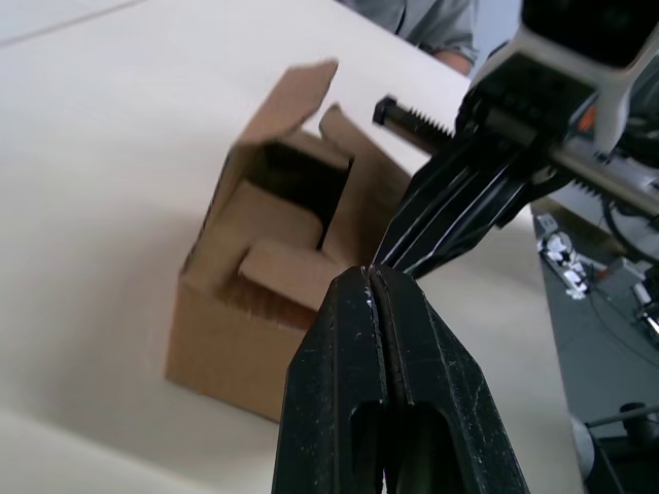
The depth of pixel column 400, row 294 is 7.5 centimeters.
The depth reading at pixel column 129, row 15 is 28.6 centimeters.
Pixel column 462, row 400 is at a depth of 5.7 centimeters.
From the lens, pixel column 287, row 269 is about 11.4 centimeters away.
